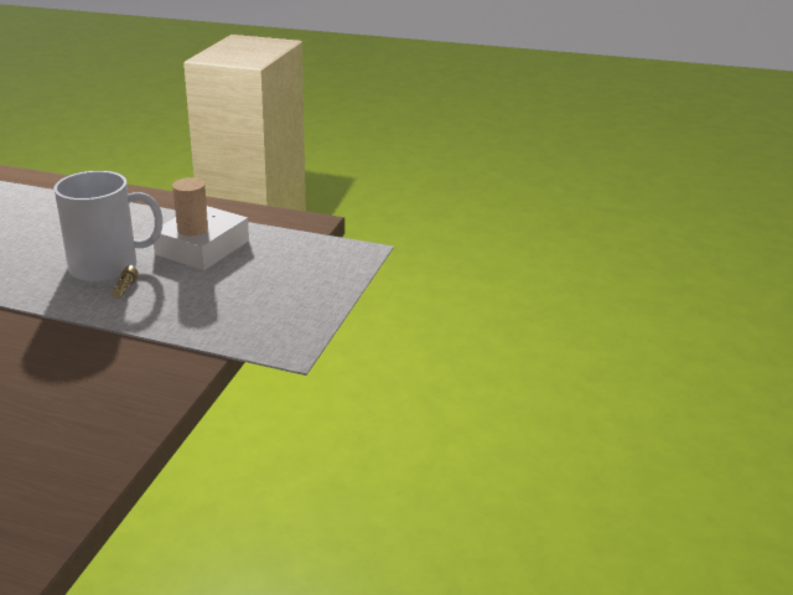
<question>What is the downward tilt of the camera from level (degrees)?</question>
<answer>31</answer>
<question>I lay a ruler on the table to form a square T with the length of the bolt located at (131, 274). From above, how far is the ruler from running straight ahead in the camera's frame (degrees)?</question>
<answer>85</answer>
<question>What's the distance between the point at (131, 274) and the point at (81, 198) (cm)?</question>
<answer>10.3</answer>
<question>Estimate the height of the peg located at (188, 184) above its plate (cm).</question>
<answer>5.8</answer>
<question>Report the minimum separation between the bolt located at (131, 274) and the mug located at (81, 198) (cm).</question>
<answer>0.8</answer>
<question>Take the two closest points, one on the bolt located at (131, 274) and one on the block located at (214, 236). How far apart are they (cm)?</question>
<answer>5.7</answer>
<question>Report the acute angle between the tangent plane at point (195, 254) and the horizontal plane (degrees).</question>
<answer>90</answer>
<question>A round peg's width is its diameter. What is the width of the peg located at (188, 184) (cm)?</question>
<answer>3.8</answer>
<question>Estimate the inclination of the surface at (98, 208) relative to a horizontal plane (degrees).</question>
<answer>90</answer>
